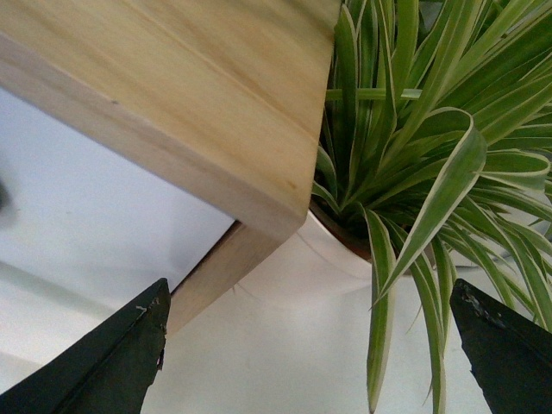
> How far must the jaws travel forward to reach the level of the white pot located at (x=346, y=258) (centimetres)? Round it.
10 cm from the fingertips.
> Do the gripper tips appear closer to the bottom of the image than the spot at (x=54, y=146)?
Yes.
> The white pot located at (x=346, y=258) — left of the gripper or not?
No.
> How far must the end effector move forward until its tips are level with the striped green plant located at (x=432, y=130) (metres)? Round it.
Approx. 0.11 m.
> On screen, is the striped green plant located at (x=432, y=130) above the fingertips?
Yes.
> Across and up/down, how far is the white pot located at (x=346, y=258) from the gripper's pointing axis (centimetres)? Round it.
It's 4 cm to the right and 7 cm down.
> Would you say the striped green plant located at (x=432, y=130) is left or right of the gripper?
From what I can see, right.
